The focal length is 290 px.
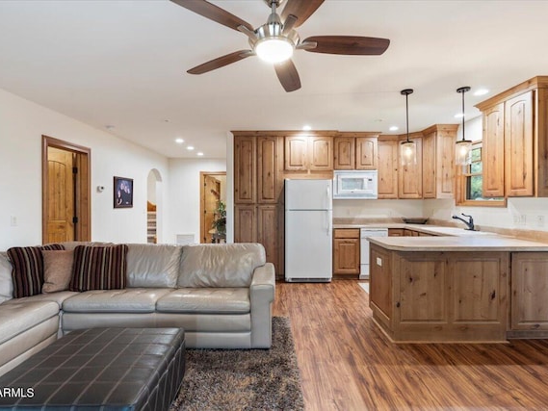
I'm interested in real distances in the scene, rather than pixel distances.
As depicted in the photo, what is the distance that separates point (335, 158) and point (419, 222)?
2.09m

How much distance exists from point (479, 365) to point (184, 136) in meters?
5.10

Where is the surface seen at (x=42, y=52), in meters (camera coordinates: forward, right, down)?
(2.32, -1.87, -1.24)

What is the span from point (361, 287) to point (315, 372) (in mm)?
2498

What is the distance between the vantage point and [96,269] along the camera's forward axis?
2849 mm

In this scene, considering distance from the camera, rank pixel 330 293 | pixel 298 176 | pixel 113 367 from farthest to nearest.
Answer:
pixel 298 176 > pixel 330 293 > pixel 113 367

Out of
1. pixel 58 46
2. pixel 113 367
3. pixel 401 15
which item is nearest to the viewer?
pixel 113 367

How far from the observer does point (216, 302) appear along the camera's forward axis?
250 centimetres

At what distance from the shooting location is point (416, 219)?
18.2 ft

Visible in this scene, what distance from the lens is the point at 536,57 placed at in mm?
2433

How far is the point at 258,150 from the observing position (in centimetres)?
495

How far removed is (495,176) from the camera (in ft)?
10.8

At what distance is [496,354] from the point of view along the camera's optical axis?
249cm

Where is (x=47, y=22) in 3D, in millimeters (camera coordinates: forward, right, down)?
(1938, -1530, -1238)

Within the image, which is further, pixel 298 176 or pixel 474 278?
pixel 298 176

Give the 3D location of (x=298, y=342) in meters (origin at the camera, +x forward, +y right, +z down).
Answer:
(2.69, 0.22, 1.28)

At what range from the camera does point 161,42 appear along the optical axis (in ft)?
7.19

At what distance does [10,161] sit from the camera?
10.3 ft

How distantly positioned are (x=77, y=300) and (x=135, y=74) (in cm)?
213

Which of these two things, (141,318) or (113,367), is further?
(141,318)

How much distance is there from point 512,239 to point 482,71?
1855 millimetres

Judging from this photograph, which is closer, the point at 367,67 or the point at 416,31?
the point at 416,31

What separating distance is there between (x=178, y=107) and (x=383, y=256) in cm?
301
